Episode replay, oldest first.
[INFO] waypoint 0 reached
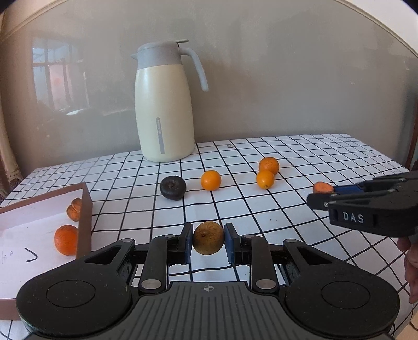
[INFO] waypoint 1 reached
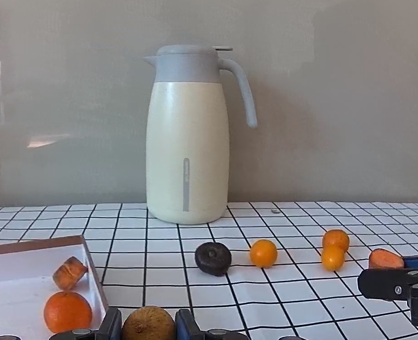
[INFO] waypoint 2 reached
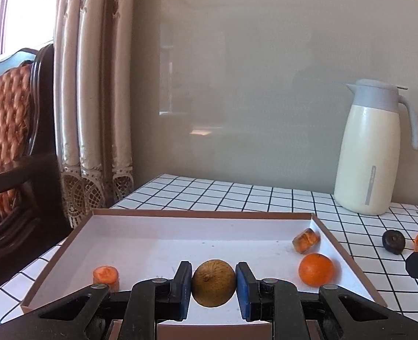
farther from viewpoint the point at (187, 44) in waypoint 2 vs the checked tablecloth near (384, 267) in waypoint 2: the point at (187, 44) in waypoint 2
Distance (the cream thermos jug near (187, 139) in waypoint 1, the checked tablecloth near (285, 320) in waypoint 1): 28.6 centimetres
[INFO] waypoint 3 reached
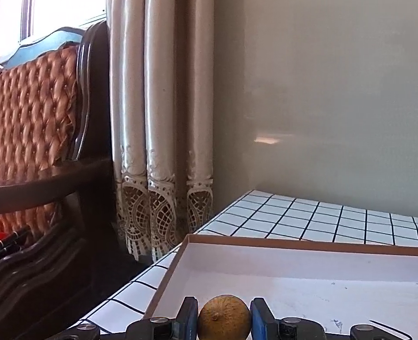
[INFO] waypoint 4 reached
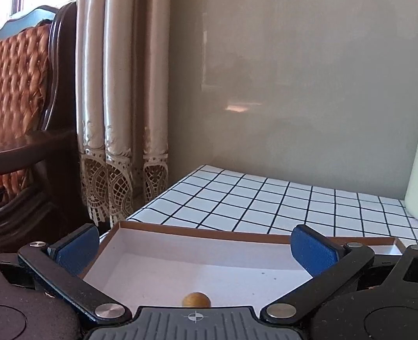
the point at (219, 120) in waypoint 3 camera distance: 71.8 centimetres
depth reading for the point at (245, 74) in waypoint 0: 48.5 centimetres
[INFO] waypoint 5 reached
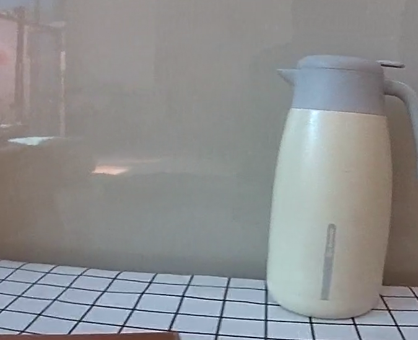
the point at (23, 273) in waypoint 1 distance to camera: 32.2 centimetres
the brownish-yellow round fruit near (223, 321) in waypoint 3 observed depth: 12.2 centimetres
